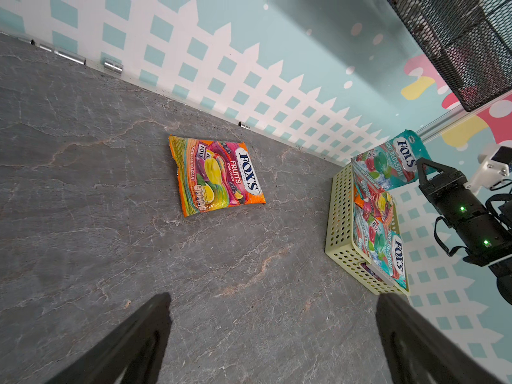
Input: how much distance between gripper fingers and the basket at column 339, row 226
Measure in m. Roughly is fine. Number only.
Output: 0.44
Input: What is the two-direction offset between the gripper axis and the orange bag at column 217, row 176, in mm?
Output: left: 95, down: 70
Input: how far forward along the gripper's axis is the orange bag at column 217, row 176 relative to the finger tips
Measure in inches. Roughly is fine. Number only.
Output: 11
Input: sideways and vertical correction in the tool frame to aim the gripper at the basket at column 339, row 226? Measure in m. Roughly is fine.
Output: right: 0.16, down: 0.22
